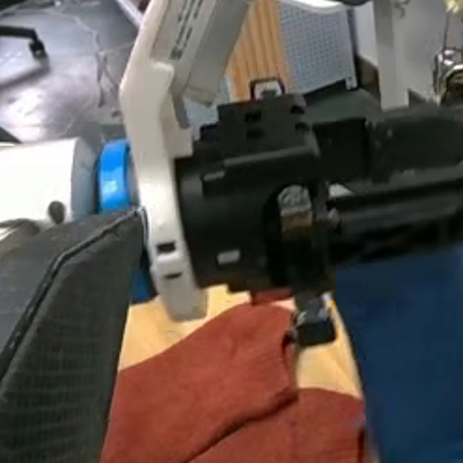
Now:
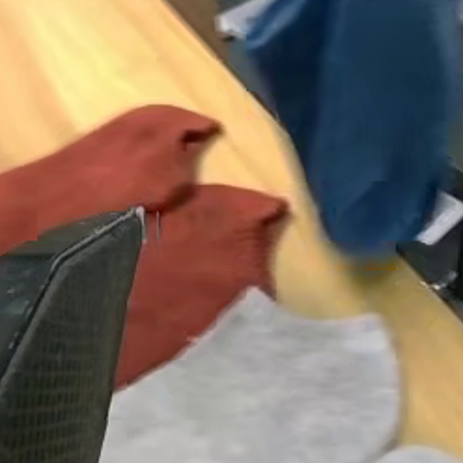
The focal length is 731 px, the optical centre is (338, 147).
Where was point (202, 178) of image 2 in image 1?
[302, 381]
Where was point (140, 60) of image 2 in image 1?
hidden
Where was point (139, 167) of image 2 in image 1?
[242, 369]
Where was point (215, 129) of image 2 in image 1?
hidden
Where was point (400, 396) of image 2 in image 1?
out of view
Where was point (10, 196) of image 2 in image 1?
[124, 399]
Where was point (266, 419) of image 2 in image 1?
out of view
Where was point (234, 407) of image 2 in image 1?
out of view
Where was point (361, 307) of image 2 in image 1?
out of view
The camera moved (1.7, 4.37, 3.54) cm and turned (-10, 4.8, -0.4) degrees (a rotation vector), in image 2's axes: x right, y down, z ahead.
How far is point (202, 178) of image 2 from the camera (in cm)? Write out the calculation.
Match in image 1: (302, 381)
Lens distortion: small
Without the rotation = (302, 381) rotated by (10, -4.8, 0.4) degrees = (242, 247)
Disparity in y = 247 - 178 = 69 px
Pixels from centre = 247 - 147 = 100 px
Depth = (focal length * move down - pixels from centre * move ahead) / disparity = (731 * 4.37 - 100 * 3.54) / 69 = (3194.47 - 354) / 69 = 2840.47 / 69 = 41.2 cm
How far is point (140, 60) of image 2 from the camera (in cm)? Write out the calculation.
Match in image 1: hidden, so can't triangulate
Estimated depth: about 50.3 cm
